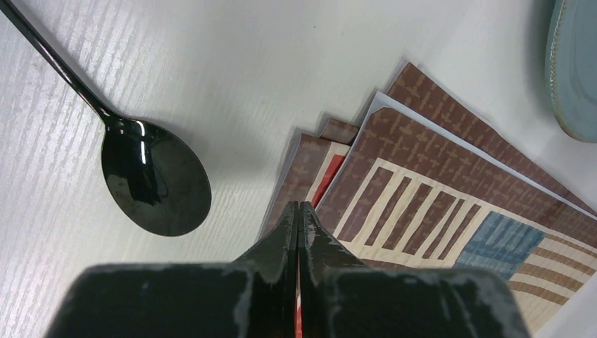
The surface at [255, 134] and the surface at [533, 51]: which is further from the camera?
the surface at [533, 51]

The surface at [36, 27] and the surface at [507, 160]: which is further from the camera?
the surface at [507, 160]

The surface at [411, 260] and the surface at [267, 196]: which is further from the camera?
the surface at [411, 260]

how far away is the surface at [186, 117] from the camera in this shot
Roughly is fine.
0.14 meters

